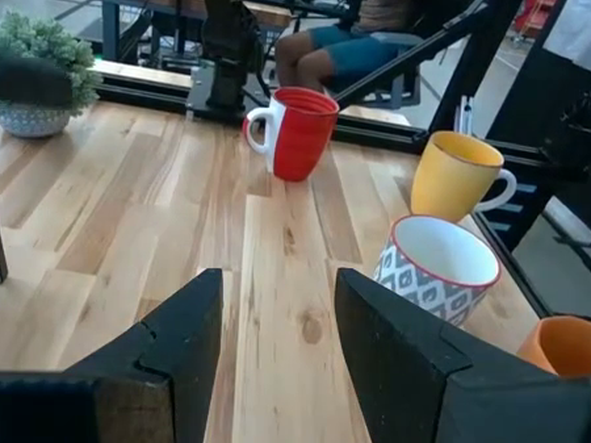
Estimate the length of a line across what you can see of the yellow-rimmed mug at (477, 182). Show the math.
Physical span ≈ 12.7 cm
Edge pixels: (417, 169), (515, 190)
Apparent span = sqrt((515 - 417)^2 + (190 - 169)^2) = 100 px
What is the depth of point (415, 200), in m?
0.557
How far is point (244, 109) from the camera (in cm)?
69.8
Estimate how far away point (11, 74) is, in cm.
16.8
